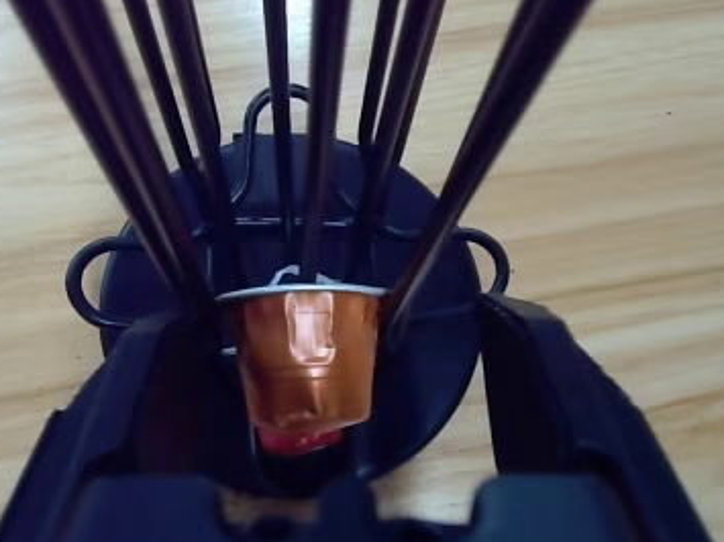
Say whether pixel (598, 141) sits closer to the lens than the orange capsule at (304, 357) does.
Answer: No.
